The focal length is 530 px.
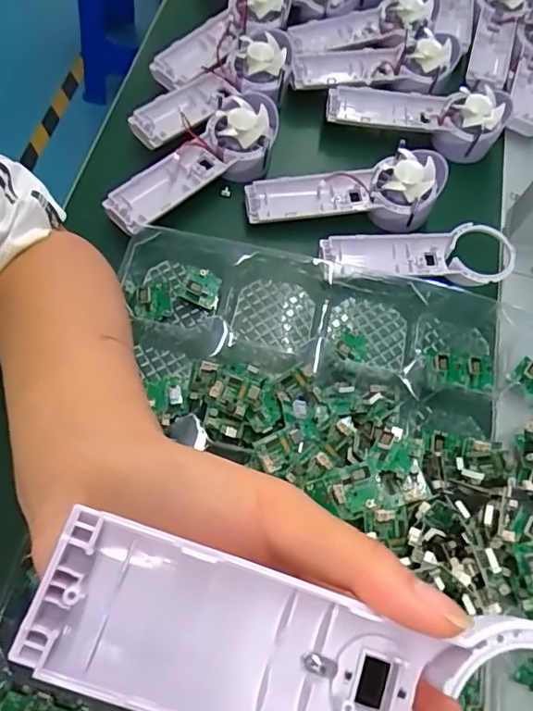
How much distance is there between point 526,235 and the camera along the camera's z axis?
495mm

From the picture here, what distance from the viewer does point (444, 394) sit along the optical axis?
0.421m

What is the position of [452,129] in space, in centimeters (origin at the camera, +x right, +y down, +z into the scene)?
(18.1, -22.1, 52.0)

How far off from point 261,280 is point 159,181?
0.128 meters

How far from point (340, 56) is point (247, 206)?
21.3 cm

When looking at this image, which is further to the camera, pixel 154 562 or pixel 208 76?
pixel 208 76

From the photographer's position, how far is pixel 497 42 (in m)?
0.603

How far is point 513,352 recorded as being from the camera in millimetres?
436

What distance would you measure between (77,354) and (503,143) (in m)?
0.503

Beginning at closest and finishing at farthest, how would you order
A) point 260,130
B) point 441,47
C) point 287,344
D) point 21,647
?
point 21,647, point 287,344, point 260,130, point 441,47

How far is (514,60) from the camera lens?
0.589 metres

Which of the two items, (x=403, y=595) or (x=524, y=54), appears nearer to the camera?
(x=403, y=595)

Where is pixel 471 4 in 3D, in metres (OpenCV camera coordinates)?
(0.236, -0.404, 0.611)

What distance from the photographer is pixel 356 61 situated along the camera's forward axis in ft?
1.811

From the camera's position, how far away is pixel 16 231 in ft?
1.048

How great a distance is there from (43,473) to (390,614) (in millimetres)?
125

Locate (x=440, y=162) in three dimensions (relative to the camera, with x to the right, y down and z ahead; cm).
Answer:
(15.3, -17.0, 46.7)

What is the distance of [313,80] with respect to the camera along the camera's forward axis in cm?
52.2

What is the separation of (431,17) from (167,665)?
637mm

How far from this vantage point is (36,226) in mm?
335

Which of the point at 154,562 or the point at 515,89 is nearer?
the point at 154,562

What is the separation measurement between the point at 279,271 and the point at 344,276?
56 millimetres

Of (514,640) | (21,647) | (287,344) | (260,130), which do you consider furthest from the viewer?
(260,130)
